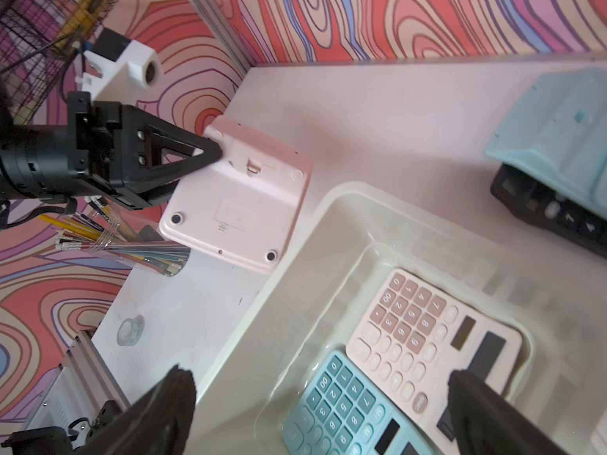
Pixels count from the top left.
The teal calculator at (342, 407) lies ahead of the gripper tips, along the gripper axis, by 5 inches.
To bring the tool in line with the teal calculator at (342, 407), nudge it right.
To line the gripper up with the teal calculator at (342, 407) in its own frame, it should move 1 inch right and 8 inches down.
